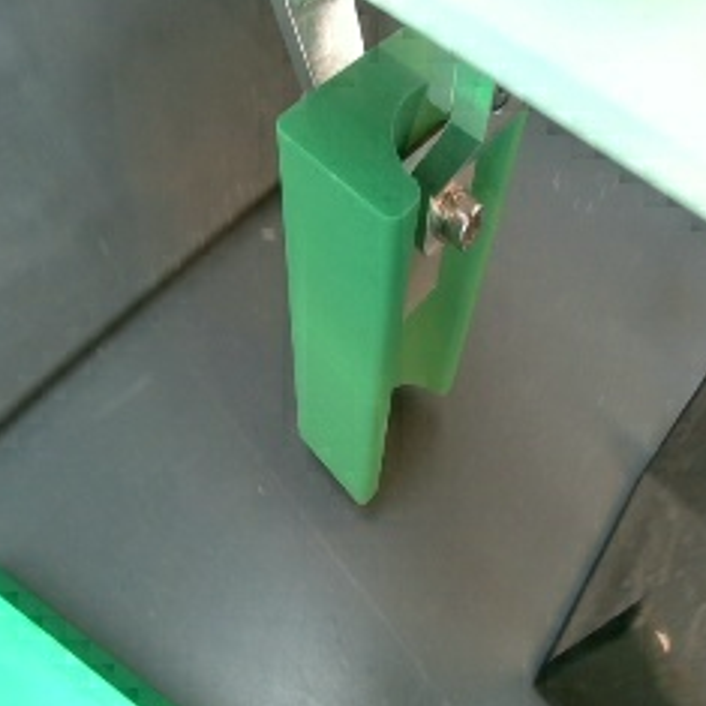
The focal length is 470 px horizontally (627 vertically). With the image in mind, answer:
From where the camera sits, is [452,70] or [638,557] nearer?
[452,70]

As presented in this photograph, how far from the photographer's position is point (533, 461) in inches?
7.65

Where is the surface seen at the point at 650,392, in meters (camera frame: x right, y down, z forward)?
(0.130, 0.013, 0.206)

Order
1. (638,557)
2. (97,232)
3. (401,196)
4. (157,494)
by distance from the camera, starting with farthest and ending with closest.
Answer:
(97,232) → (157,494) → (638,557) → (401,196)

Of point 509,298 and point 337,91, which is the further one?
point 509,298

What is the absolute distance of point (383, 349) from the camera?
136 mm

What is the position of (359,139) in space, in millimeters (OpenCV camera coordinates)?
(1, -40, 118)

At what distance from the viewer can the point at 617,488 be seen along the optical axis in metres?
0.188

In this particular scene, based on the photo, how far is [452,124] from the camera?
0.127 meters

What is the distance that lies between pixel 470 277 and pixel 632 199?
14.3 centimetres

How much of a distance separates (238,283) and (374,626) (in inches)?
5.56

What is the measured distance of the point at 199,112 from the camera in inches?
9.45

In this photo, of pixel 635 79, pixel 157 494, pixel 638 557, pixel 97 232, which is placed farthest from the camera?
pixel 97 232

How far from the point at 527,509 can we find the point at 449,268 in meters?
0.078

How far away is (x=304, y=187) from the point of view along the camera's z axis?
0.122 meters

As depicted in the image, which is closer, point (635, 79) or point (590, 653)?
point (635, 79)

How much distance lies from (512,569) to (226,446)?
121 mm

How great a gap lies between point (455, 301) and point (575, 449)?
7.1cm

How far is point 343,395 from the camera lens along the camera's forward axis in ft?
0.525

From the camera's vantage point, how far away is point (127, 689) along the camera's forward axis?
13.1 cm

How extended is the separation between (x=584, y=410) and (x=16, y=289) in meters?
0.252

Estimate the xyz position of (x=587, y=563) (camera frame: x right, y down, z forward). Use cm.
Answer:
(8.8, 5.9, 17.6)

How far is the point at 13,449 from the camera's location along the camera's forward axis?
0.677ft
